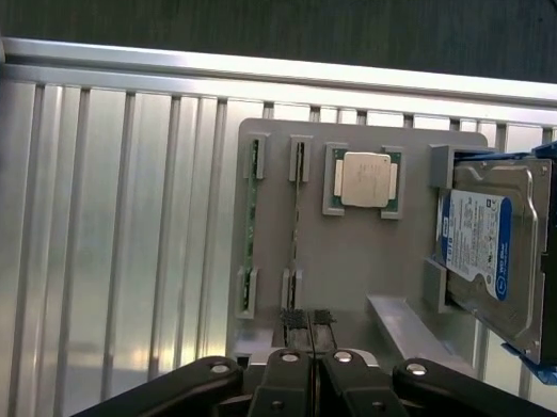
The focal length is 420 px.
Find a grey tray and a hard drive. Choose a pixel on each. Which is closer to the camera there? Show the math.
Grey tray: pixel (372, 261), depth ~ 35.0 cm
Hard drive: pixel (484, 246), depth ~ 26.0 cm
Comparison: 26.0 < 35.0
Closer to the camera: hard drive
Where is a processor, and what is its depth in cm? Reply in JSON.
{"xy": [364, 180], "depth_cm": 33.7}
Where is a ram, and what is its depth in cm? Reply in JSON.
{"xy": [296, 224], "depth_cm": 34.7}
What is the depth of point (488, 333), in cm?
35.8
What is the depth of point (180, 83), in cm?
36.0
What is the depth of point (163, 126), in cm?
36.0
